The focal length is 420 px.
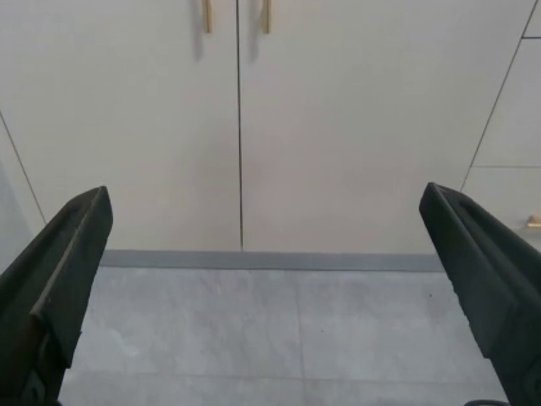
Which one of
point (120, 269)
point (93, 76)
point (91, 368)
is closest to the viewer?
point (93, 76)

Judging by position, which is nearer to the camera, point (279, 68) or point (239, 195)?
point (279, 68)

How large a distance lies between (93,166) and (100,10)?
280 mm

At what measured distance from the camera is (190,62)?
2.118ft

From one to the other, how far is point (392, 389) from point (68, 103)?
782 mm

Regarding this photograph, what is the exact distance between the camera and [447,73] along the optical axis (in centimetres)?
66.9

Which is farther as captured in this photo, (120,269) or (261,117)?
(120,269)

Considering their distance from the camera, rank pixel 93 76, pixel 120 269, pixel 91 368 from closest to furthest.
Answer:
pixel 93 76 < pixel 91 368 < pixel 120 269

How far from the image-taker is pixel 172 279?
3.258 ft

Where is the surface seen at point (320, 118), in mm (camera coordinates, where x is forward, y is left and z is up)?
(714, -82, 140)

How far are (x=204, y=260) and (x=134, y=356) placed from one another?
269 mm

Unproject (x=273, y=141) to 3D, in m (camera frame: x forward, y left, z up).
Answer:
(0.739, -0.003, 0.106)

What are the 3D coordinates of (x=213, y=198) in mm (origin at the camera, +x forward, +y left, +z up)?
(817, 112, 8)

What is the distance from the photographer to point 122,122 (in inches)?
27.72

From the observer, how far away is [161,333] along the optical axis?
2.866ft

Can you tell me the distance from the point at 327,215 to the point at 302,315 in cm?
23.9

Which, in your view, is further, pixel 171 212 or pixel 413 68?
pixel 171 212

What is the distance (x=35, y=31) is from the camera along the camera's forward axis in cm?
60.5

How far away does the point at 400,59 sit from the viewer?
0.654 meters

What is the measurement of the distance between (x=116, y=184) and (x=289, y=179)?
1.088 ft

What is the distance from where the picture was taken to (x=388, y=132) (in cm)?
73.3

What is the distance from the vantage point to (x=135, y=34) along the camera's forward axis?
0.616 meters

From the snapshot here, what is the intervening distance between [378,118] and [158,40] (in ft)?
1.226
